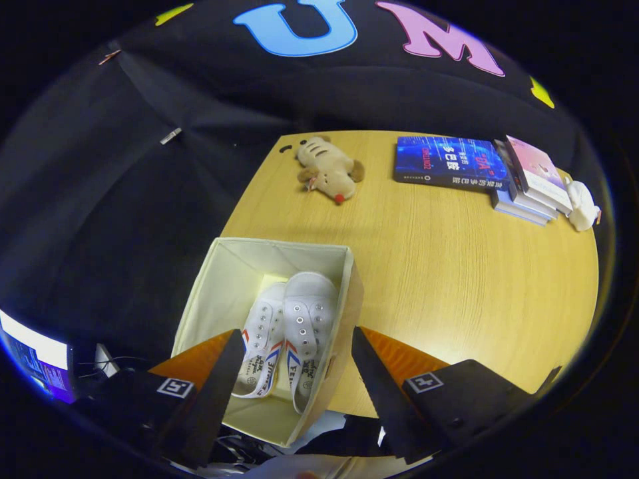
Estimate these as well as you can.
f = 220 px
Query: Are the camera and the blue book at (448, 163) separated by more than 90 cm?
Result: No
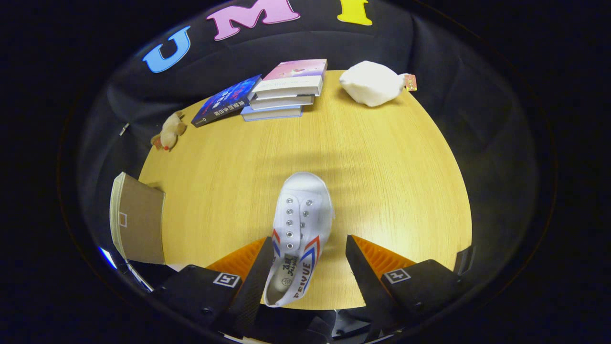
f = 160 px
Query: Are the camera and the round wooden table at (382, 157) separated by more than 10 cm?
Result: Yes
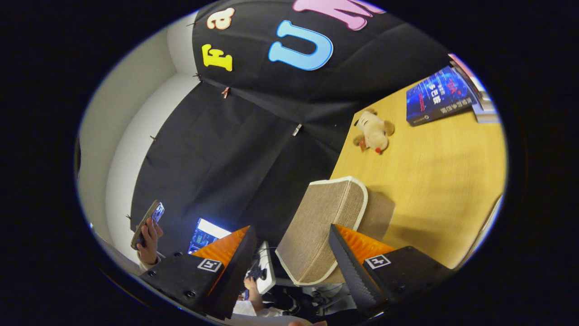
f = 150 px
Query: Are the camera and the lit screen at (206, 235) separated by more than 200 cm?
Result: No
